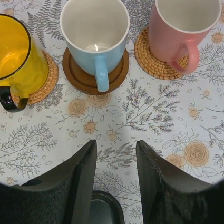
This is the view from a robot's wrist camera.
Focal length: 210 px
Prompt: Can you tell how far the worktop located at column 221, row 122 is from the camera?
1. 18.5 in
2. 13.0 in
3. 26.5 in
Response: 2. 13.0 in

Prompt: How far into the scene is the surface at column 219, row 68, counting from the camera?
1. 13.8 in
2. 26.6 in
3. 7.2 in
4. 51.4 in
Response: 1. 13.8 in

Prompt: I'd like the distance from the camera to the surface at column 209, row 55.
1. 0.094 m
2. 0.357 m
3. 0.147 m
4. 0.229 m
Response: 2. 0.357 m

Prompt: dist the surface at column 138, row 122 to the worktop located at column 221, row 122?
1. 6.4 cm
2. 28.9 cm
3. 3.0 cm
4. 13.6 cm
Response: 4. 13.6 cm

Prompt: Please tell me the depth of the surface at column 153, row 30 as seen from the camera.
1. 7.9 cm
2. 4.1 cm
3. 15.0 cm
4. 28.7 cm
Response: 4. 28.7 cm

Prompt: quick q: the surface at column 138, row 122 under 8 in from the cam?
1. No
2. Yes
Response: 1. No

